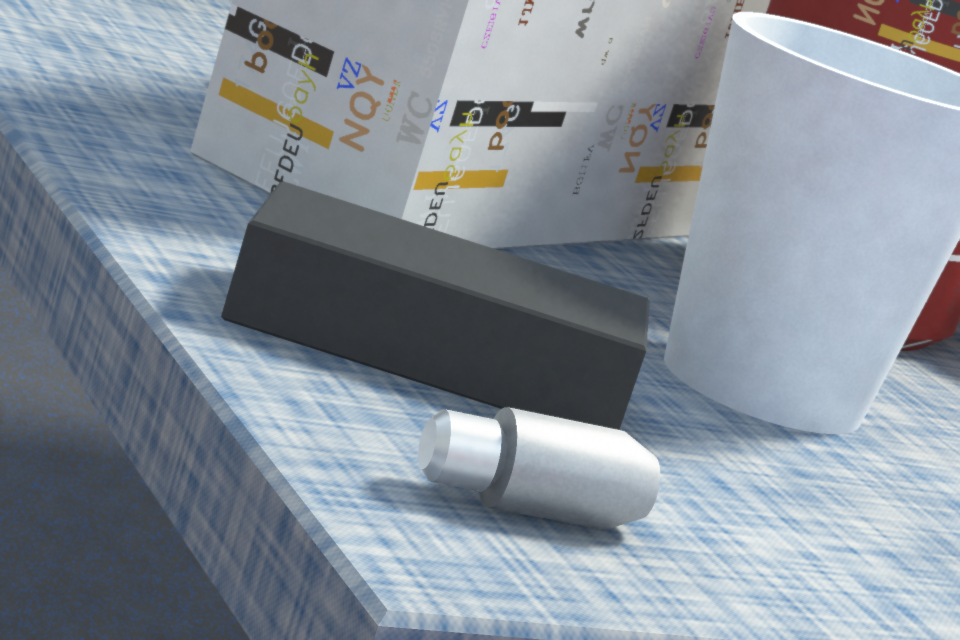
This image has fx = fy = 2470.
(1) Checking: how far is the cup at <815, 222> from my camera right now (cm)? Digits only.
Solution: 54.9
(2) Checking: how far is the plug at <542, 466> from my camera right now (cm)? Digits only.
Solution: 45.2
(3) Checking: how far is the box at <437, 308> from my camera right now (cm)? Digits only.
Solution: 51.3
(4) Checking: how far is the point at <725, 216> from my camera right now (cm)? Digits only.
Solution: 56.2
(5) Checking: how far is the point at <769, 559> from my camera right now (cm)? Digits only.
Solution: 48.1
(6) Checking: how far is the point at <938, 231> from my camera right now (cm)? Digits only.
Solution: 55.6
(7) how much behind the point at <346, 592> is the point at <428, 7>
Report lengths in cm. Digits only.
Solution: 17.9
(8) depth from camera for the point at <576, 443>
Report lengths in cm. Digits only.
Solution: 45.6
